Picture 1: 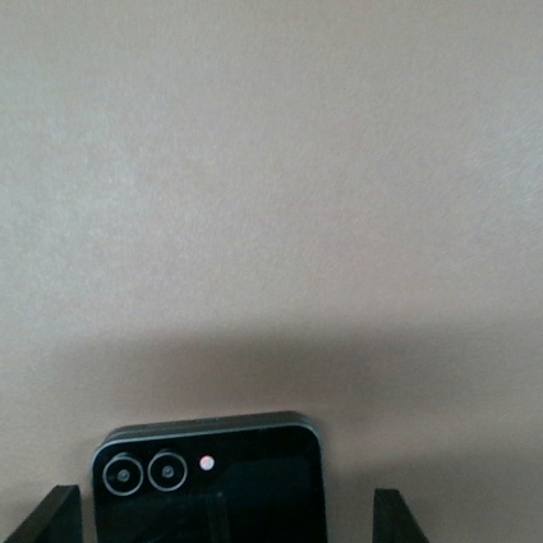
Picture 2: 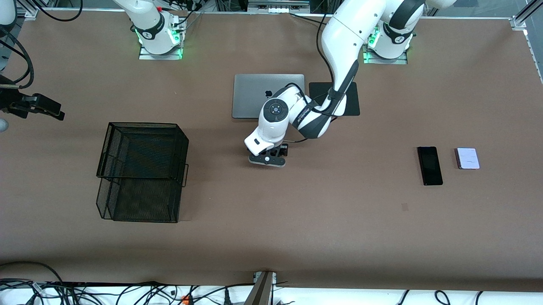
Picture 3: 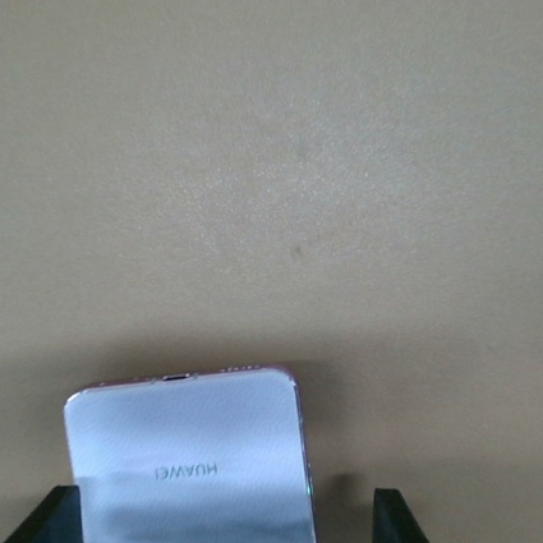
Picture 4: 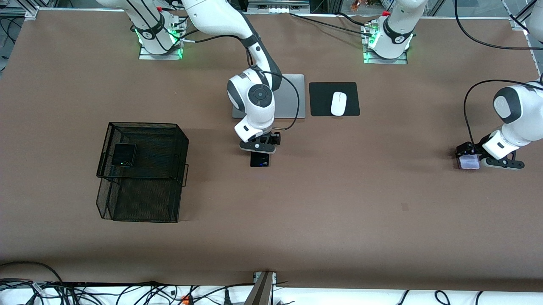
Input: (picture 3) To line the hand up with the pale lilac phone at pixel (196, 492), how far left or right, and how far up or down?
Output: 10mm to the left; 6mm up
